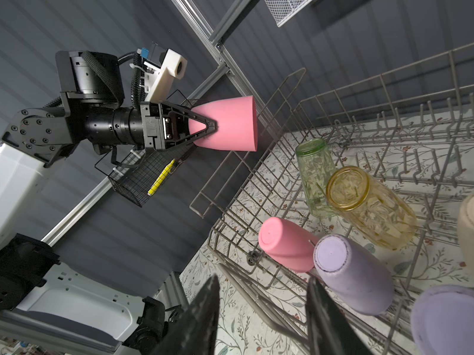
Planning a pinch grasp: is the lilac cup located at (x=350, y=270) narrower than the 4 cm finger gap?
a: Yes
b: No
b
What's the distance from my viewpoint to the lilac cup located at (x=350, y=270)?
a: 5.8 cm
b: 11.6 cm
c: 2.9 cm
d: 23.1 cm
d
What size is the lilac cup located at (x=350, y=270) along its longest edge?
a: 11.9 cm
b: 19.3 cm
a
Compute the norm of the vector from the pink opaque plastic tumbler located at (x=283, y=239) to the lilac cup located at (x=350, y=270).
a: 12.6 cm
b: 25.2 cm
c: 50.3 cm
a
